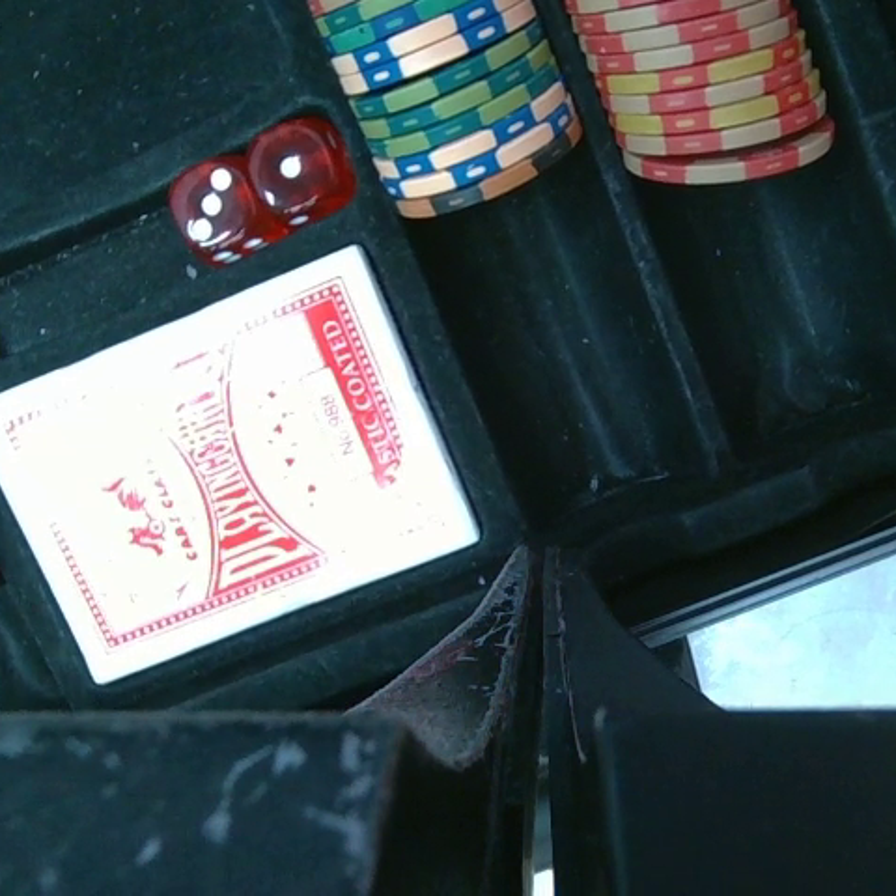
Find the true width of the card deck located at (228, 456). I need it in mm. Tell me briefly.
Probably around 89 mm.
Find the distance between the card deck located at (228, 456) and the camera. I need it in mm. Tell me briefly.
It's about 165 mm away.
